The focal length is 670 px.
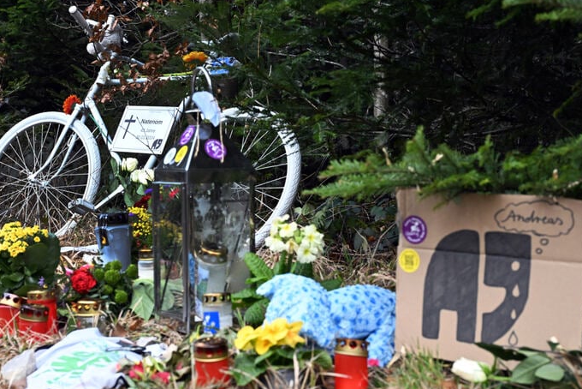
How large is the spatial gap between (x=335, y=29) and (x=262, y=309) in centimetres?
101

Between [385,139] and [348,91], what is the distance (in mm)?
425

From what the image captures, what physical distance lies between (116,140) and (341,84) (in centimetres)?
189

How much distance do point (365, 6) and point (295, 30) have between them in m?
0.30

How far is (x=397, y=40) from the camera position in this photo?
2.64m

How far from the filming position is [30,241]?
2580mm

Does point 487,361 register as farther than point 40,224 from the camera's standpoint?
No

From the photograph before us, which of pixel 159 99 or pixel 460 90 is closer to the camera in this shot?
pixel 460 90

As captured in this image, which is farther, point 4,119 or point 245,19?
point 4,119

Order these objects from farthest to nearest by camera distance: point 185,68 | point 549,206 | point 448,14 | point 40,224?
point 40,224, point 185,68, point 448,14, point 549,206

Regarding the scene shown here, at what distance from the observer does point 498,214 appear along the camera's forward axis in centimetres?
182

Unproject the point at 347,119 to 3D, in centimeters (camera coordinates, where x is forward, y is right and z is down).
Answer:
(258, 22, -29)

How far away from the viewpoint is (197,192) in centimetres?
232

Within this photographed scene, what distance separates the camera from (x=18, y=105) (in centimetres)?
524

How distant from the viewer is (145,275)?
2.72 meters

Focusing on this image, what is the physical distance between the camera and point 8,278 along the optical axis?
8.31ft

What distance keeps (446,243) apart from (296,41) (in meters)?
0.98

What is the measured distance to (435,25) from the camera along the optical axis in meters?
2.34

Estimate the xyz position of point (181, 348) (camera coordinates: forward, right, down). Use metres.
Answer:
(2.05, -0.33, 0.47)

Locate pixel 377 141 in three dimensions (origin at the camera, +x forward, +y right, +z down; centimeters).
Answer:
(272, 35, -22)

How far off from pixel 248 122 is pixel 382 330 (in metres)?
1.12

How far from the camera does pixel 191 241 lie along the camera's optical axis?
230cm

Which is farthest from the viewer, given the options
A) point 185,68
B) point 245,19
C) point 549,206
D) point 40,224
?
point 40,224
